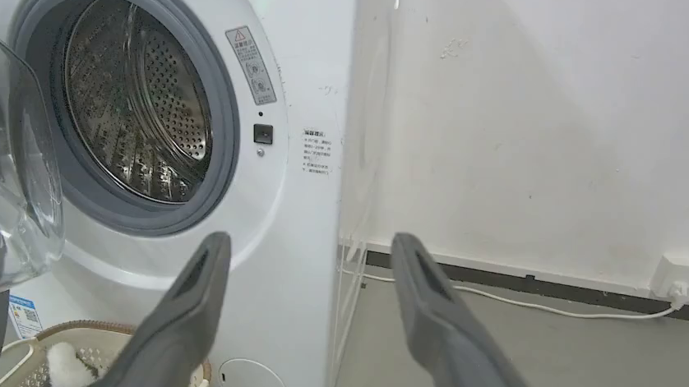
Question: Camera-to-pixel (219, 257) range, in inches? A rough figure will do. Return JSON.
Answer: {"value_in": 4}

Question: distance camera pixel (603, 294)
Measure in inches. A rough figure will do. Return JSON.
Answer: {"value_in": 38}

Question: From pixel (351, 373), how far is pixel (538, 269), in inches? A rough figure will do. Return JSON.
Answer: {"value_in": 21}

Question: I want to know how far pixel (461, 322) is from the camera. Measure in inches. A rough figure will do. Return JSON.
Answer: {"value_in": 3}

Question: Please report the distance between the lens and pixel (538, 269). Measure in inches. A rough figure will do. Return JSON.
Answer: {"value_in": 39}

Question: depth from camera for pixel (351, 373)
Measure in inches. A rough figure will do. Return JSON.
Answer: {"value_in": 29}

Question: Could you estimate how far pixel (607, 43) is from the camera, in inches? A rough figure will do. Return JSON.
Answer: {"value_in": 32}

